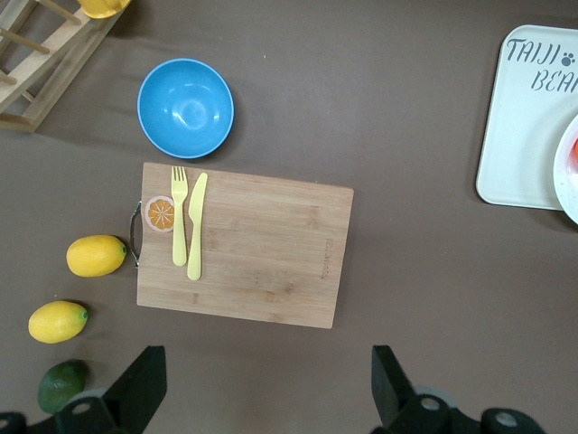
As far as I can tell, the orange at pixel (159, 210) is 55.2 cm from the camera.
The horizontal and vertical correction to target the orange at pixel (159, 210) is 20.0 cm to the left and 4.5 cm up.
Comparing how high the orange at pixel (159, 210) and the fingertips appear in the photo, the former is higher.
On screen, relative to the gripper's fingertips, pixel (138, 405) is lower.
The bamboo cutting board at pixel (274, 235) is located 40.3 cm from the end effector's fingertips.
